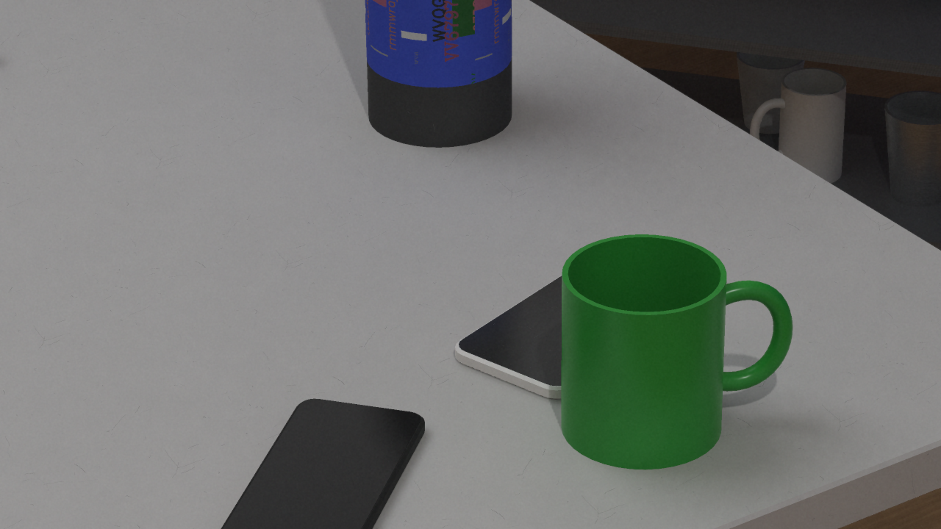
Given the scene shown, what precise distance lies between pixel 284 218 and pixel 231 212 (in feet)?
0.106

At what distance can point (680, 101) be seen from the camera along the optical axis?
6.221 feet

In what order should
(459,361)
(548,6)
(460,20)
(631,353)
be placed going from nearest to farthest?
(631,353), (459,361), (460,20), (548,6)

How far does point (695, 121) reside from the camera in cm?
187.2

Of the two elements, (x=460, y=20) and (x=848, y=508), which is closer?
(x=848, y=508)

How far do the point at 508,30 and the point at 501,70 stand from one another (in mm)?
25

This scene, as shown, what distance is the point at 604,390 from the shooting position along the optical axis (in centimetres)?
151.8

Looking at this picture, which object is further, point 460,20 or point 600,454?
point 460,20

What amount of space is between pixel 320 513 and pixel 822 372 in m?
0.294

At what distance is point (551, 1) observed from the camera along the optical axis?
322.5 cm

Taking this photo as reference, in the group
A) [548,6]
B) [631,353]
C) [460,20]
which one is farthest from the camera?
[548,6]

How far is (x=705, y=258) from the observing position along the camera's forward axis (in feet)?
5.070

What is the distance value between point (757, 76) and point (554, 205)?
1.608 m

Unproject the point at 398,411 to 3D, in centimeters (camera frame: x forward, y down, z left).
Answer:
(156.8, 7.5, 3.7)

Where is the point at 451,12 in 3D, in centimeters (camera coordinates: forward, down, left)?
(180.3, -14.8, 1.1)

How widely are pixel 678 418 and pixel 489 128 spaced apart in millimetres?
377

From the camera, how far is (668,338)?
149.8 centimetres

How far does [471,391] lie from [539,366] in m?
0.038

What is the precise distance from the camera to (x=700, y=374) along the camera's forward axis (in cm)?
151.9

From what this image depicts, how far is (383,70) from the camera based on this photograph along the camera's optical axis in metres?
1.837

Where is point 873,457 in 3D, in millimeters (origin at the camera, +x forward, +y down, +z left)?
(1542, 97, -202)

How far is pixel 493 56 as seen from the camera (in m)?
1.832
